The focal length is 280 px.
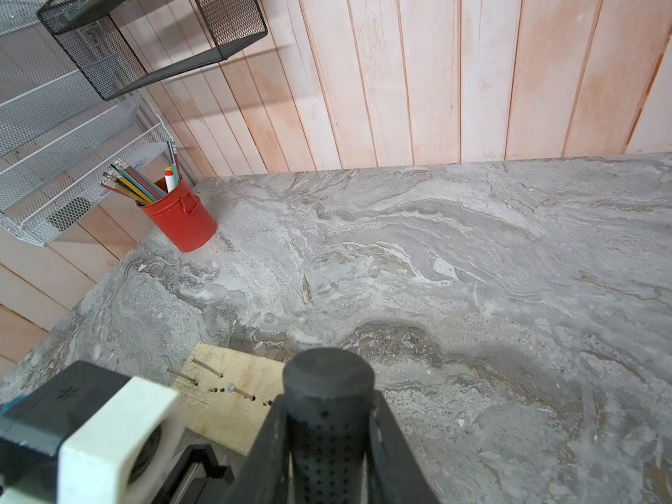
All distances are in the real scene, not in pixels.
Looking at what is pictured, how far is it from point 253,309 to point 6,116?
512mm

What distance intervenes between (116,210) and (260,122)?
417mm

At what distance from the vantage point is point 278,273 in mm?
447

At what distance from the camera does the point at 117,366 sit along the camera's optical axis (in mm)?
421

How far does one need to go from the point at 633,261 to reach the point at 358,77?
425 mm

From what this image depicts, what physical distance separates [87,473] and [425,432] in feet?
0.800

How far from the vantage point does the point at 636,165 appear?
37.5cm

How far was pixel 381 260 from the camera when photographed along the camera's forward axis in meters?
0.402

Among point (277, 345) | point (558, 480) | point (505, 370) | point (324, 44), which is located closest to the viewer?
point (558, 480)

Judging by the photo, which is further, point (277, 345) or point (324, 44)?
point (324, 44)

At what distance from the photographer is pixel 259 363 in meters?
0.304

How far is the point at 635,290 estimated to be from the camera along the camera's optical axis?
0.918 ft

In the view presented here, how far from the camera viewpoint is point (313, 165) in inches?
24.73

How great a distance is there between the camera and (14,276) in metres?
0.531

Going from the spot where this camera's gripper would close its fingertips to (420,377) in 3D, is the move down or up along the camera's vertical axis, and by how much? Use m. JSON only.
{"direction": "down", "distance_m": 0.068}

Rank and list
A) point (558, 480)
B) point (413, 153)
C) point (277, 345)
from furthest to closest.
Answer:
point (413, 153), point (277, 345), point (558, 480)

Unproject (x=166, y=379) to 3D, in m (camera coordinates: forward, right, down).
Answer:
(0.378, -0.231, 0.160)

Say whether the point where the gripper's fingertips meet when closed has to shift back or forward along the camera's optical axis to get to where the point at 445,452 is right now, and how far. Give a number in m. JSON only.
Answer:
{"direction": "forward", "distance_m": 0.145}

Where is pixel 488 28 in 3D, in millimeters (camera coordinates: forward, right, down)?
(366, 198, -271)

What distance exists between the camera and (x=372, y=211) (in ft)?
1.571

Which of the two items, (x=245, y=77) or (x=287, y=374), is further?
(x=245, y=77)

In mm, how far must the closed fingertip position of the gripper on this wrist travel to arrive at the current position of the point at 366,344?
237

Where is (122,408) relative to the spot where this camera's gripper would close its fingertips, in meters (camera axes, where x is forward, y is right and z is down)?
(0.001, -0.073, 0.001)

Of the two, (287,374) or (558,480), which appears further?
(558,480)

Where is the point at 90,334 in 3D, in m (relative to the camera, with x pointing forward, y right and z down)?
(0.489, -0.434, 0.137)

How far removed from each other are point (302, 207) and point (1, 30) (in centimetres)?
55.4

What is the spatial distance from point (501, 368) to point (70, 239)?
82.0cm
